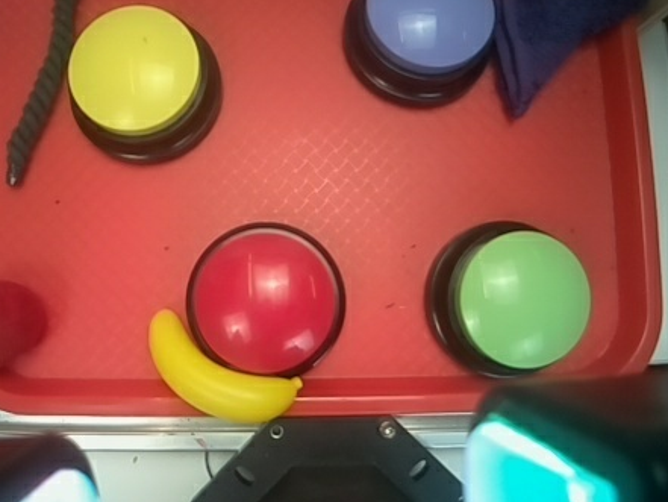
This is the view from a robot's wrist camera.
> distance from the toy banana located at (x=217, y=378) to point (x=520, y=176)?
0.210 m.
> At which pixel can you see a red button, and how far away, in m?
(x=267, y=296), 0.238 m
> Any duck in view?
No.
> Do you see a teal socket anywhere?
No.
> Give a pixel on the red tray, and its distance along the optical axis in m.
(x=329, y=158), 0.292 m
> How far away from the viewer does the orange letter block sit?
I don't see any orange letter block in this image.
